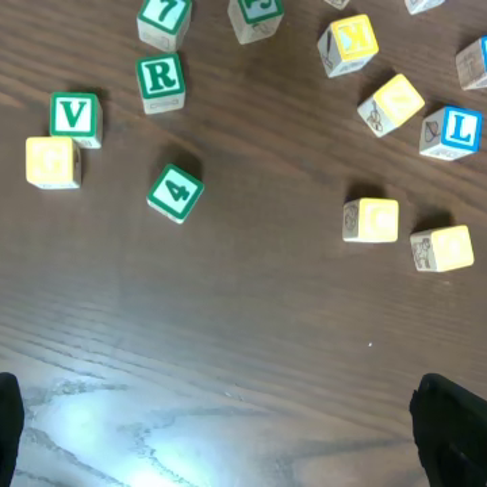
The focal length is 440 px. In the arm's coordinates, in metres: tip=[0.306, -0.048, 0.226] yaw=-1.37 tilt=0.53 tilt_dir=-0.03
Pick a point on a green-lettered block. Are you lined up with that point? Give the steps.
Green-lettered block: pixel (173, 195)
Spot straight below the gripper: (171, 307)
Error right in the image: about 0.000 m
Error up in the image: about 0.079 m
Image right, in the arm's axes = (cos(yaw), sin(yaw)) = (cos(-1.37), sin(-1.37)) = (0.199, -0.980)
Image up, in the arm's axes = (-sin(yaw), cos(yaw)) = (0.980, 0.199)
Move = error right * image right + error up * image up = 0.000 * (0.199, -0.980) + 0.079 * (0.980, 0.199) = (0.077, 0.016) m
Goal = tip + move = (0.306, -0.048) + (0.077, 0.016) = (0.383, -0.032) m
Distance to move = sqrt(0.077^2 + 0.016^2) = 0.079 m
Lined up (within 0.02 m)? 0.079 >= 0.02, so no
